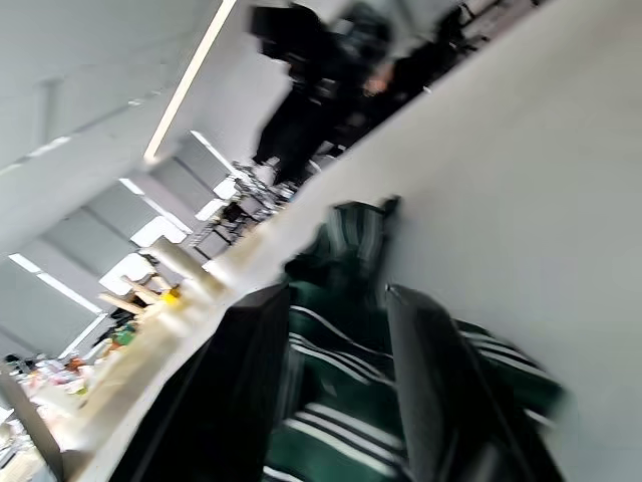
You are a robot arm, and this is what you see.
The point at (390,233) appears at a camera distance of 30.1 cm.
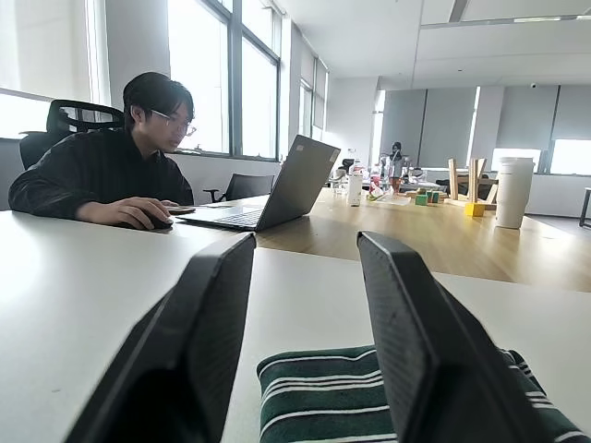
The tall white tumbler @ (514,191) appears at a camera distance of 85.5 cm.
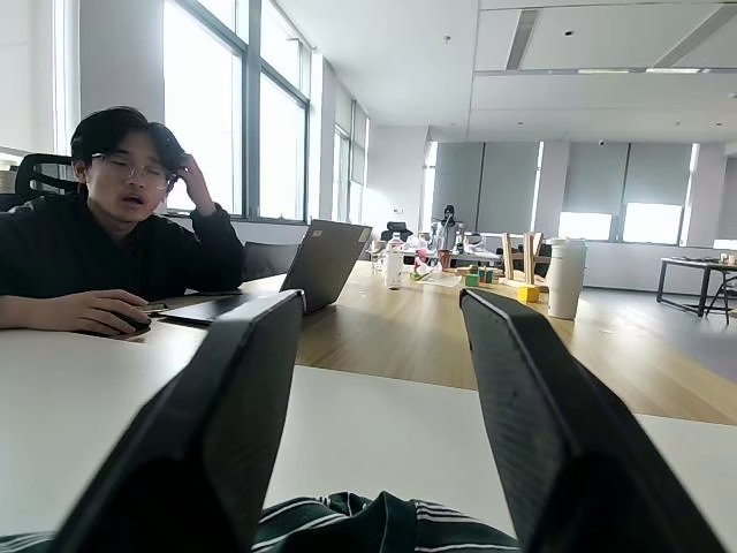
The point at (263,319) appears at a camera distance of 7.4 cm.
